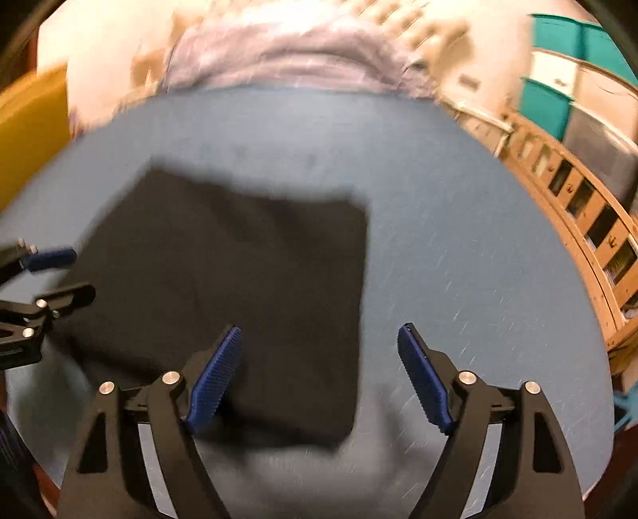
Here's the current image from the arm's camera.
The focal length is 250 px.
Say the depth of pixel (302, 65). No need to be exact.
approx. 839 mm
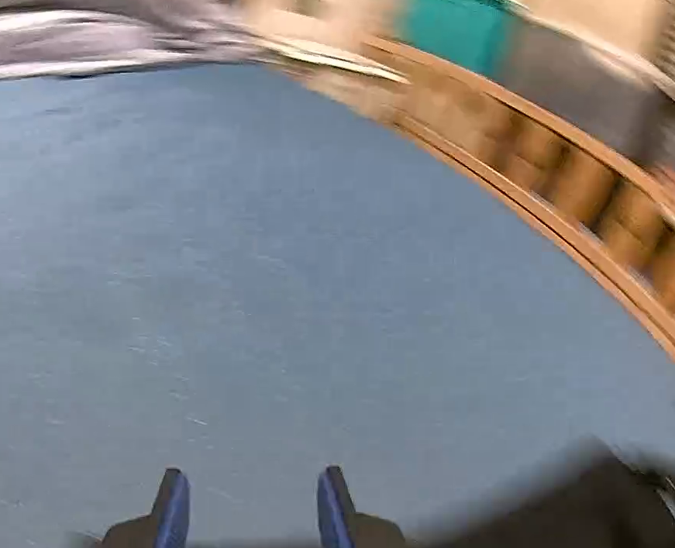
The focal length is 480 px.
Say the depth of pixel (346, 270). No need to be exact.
approx. 418 mm
